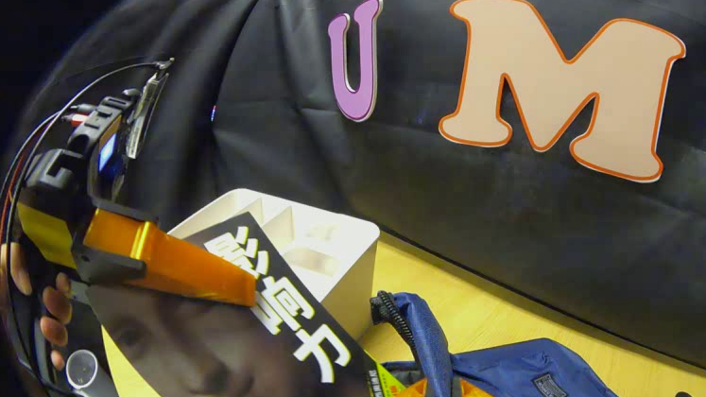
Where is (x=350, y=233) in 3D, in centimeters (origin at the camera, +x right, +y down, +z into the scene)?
(-0.5, 5.9, 44.6)

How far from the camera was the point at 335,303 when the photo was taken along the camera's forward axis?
0.346 meters

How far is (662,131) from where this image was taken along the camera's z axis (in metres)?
0.229

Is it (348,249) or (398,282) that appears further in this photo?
(398,282)

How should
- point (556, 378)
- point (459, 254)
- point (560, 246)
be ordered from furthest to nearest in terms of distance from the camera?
point (459, 254)
point (560, 246)
point (556, 378)

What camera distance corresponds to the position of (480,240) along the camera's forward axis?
0.535 m

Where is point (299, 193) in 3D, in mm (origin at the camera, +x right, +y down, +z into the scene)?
(-168, -22, 928)

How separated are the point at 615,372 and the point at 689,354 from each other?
0.204m

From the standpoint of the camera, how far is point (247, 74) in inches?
32.87

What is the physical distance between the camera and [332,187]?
84.2cm

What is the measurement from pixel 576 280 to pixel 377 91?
54.6cm

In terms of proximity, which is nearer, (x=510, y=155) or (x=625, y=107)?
(x=625, y=107)

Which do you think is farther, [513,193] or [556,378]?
[513,193]

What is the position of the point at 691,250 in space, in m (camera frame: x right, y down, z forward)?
(0.480, 0.055, 0.221)

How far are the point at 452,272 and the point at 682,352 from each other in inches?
22.17

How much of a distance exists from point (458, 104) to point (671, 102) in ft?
1.037

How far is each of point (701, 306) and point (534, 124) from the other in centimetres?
46.3

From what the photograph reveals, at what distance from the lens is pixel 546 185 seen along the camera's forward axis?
39.4cm

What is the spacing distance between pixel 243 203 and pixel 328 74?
38.2 centimetres

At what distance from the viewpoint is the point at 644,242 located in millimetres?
287

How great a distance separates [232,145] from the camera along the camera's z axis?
0.964m

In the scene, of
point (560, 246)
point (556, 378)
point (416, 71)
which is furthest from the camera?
point (416, 71)

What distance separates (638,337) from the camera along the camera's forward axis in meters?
0.312
